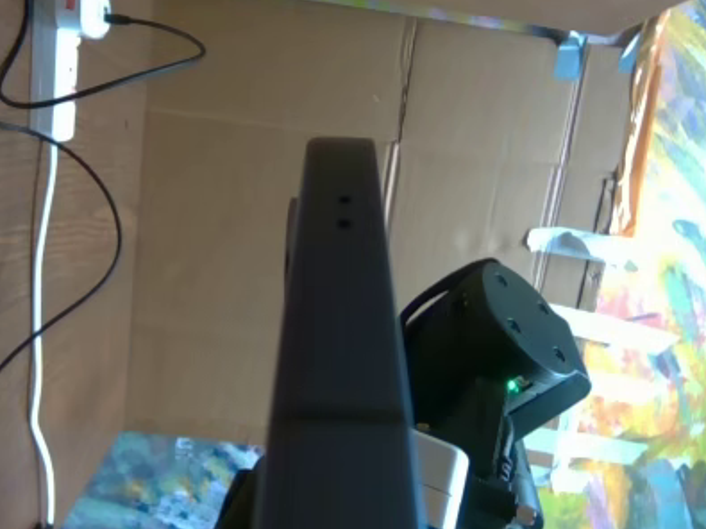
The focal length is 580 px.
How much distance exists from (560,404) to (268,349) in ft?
2.771

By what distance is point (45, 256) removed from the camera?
1.971 feet

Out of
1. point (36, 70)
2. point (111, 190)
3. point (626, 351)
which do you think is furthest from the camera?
point (626, 351)

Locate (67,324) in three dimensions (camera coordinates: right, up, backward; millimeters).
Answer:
(-353, -74, -686)

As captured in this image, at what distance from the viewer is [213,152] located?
1002 millimetres

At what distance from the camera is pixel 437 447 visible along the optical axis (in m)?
0.167

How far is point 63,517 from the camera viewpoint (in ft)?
2.388

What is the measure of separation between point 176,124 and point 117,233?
244 mm

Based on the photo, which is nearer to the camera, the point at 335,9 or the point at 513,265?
the point at 335,9

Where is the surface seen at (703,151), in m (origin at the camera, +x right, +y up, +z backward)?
(0.628, 0.204, -1.098)

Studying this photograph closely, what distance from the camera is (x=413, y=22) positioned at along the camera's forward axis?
1.001m

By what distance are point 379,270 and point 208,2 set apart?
1.008m

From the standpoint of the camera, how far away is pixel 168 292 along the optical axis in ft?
3.379

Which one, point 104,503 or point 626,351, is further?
point 626,351

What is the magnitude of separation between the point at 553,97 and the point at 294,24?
46.5 cm

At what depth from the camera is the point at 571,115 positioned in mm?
1056

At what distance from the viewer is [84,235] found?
71.9 cm

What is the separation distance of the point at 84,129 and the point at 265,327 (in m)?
0.493

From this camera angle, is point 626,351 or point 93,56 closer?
point 93,56

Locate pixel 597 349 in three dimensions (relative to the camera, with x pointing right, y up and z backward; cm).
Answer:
(46.7, -16.4, -114.7)

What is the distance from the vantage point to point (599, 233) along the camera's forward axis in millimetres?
1102

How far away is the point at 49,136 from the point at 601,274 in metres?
0.959

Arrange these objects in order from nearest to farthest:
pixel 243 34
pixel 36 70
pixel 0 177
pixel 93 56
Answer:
pixel 0 177 < pixel 36 70 < pixel 93 56 < pixel 243 34
